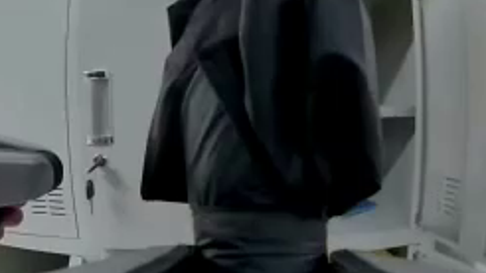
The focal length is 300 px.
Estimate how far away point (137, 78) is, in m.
0.411
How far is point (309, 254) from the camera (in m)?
0.097
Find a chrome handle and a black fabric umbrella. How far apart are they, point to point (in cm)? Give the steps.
Chrome handle: pixel (97, 80), depth ≈ 40.3 cm
Black fabric umbrella: pixel (263, 137), depth ≈ 9.5 cm
Difference in the image plane ≈ 23.2 cm
Depth difference = 40.3 − 9.5 = 30.8 cm
Straight-line distance = √(difference in the image plane² + depth difference²) = √(23.2² + 30.8²) = 38.6 cm
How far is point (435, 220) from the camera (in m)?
0.433
